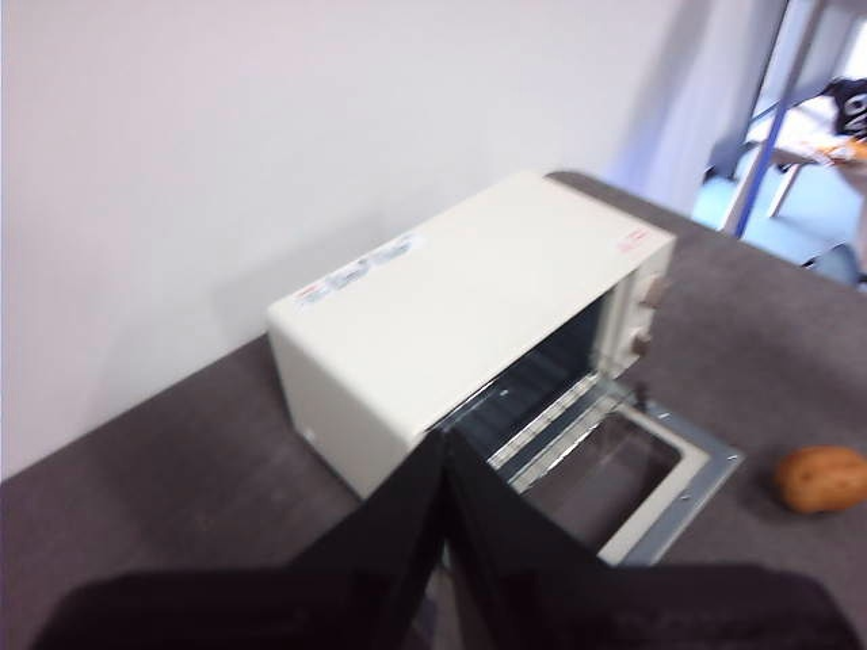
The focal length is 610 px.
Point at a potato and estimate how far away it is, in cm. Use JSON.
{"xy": [817, 480], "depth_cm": 58.9}
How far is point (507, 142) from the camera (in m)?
0.997
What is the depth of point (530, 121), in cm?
101.1
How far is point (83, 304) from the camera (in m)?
0.636
